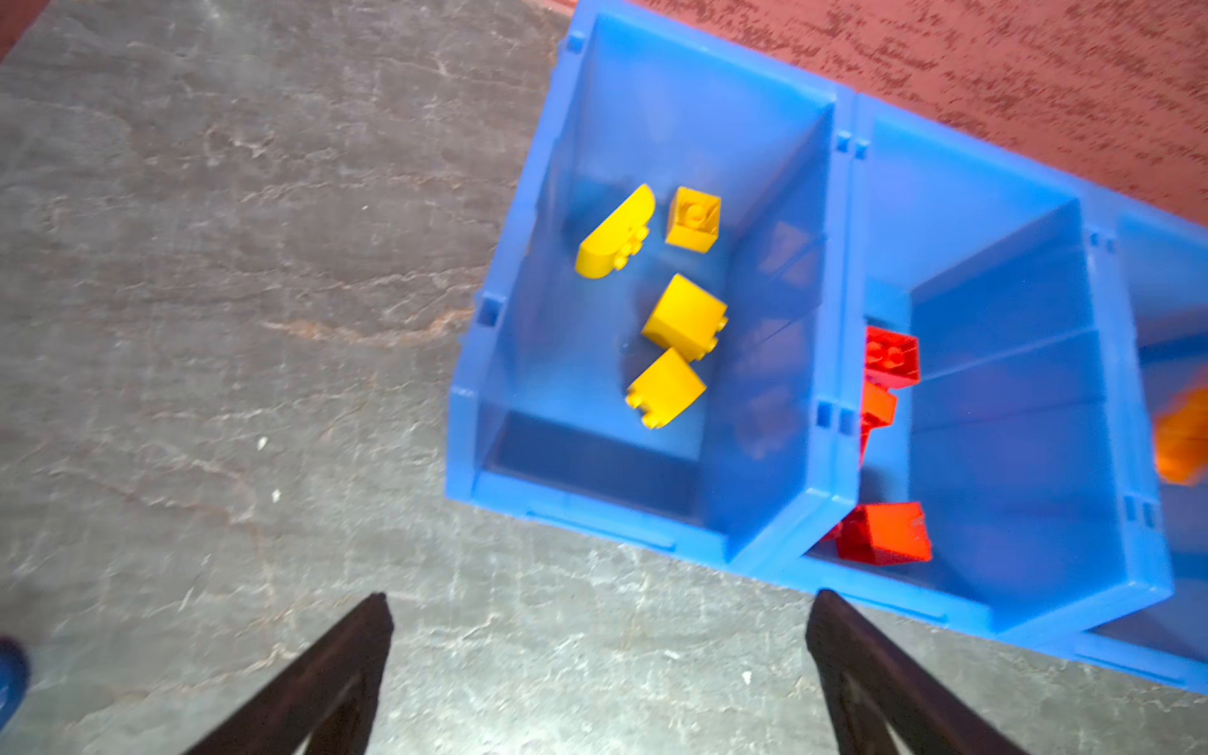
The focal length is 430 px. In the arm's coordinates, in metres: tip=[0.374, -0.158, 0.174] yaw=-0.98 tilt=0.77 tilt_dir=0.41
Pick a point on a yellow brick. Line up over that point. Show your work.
Yellow brick: pixel (686, 323)
Going straight down, the gripper lands at: (547, 552)
Error right in the image ≈ 0.081 m
Error up in the image ≈ 0.125 m
Image right, in the arm's axes = (cos(yaw), sin(yaw)) = (cos(-0.98), sin(-0.98)) = (0.557, -0.830)
Image up, in the arm's axes = (-sin(yaw), cos(yaw)) = (0.830, 0.557)
Move = error right · image right + error up · image up = 0.081 · (0.557, -0.830) + 0.125 · (0.830, 0.557) = (0.149, 0.002) m
Goal = tip + move = (0.374, -0.158) + (0.149, 0.002) = (0.523, -0.156) m
Distance to move = √(0.149² + 0.002²) = 0.149 m
Lined up before the move (within 0.02 m)? 0.149 ≥ 0.02, so no
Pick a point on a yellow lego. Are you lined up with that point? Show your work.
Yellow lego: pixel (610, 245)
Going straight down, the gripper lands at: (547, 552)
Error right in the image ≈ 0.032 m
Error up in the image ≈ 0.172 m
Image right, in the arm's axes = (cos(yaw), sin(yaw)) = (cos(-0.98), sin(-0.98)) = (0.557, -0.830)
Image up, in the arm's axes = (-sin(yaw), cos(yaw)) = (0.830, 0.557)
Move = error right · image right + error up · image up = 0.032 · (0.557, -0.830) + 0.172 · (0.830, 0.557) = (0.161, 0.069) m
Goal = tip + move = (0.374, -0.158) + (0.161, 0.069) = (0.535, -0.089) m
Distance to move = √(0.161² + 0.069²) = 0.175 m
Lined up (within 0.02 m)? 0.175 ≥ 0.02, so no
